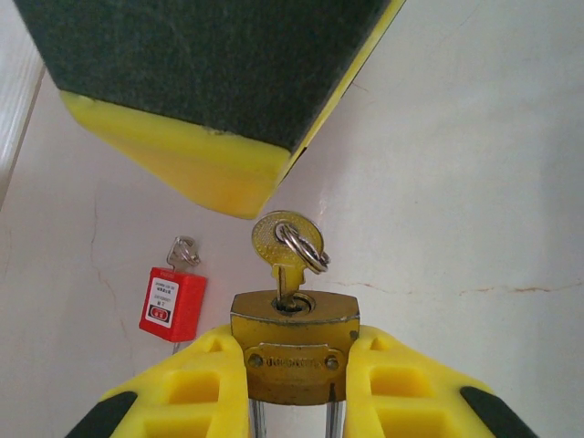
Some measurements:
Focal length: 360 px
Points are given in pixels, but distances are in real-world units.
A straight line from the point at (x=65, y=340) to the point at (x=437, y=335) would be 33 cm long.
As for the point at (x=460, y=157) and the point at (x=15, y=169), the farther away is the point at (x=15, y=169).
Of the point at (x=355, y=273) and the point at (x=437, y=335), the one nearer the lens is the point at (x=437, y=335).
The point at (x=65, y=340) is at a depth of 33 cm.
